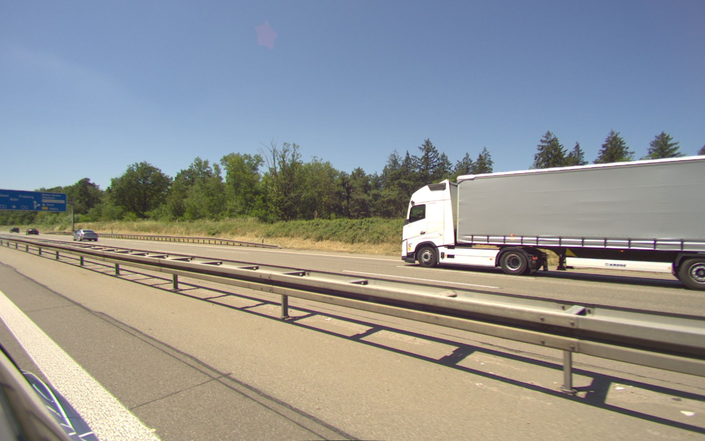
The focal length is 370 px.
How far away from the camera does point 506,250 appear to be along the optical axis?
47.5 ft

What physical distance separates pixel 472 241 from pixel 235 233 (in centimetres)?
3526

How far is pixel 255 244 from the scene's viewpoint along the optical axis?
36832mm

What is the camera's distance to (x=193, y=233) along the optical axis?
2044 inches

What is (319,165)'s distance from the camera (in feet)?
231

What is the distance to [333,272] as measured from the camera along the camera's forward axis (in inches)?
524

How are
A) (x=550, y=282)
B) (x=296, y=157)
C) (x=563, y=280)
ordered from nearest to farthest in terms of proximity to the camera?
1. (x=550, y=282)
2. (x=563, y=280)
3. (x=296, y=157)

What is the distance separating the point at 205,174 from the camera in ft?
246

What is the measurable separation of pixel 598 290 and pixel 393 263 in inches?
395

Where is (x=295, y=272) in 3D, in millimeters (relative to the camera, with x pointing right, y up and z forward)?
(-1827, -1817, 12951)

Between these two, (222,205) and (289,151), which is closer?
(289,151)

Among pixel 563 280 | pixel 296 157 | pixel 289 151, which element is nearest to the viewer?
pixel 563 280

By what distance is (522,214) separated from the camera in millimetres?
14141

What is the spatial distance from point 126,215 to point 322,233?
6267cm

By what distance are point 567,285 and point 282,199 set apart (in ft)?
193

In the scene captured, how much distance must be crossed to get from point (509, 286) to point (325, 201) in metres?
59.3

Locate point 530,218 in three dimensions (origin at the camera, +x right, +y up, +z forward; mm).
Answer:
(6962, 24, 13946)

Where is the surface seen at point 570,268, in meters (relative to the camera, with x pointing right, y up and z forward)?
(8.11, -1.73, 13.30)

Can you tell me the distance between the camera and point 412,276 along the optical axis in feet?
41.8

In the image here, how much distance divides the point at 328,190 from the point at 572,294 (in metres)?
62.9

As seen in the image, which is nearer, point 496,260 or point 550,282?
point 550,282

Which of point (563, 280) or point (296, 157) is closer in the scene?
point (563, 280)

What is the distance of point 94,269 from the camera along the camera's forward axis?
497 inches
